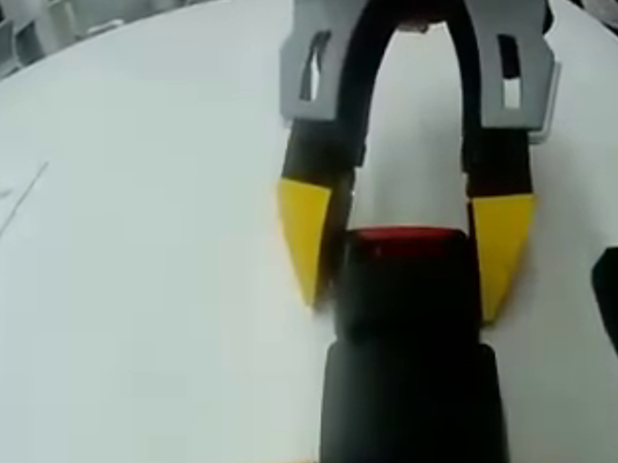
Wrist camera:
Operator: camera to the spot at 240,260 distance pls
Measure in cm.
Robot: 18.8 centimeters
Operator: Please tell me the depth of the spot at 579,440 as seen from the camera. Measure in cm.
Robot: 10.5 centimeters
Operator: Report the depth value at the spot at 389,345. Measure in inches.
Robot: 4.6 inches
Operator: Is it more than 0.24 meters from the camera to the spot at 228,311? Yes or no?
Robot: no
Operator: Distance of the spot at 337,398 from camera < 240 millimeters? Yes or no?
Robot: yes
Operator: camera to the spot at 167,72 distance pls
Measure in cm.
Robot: 38.2 centimeters
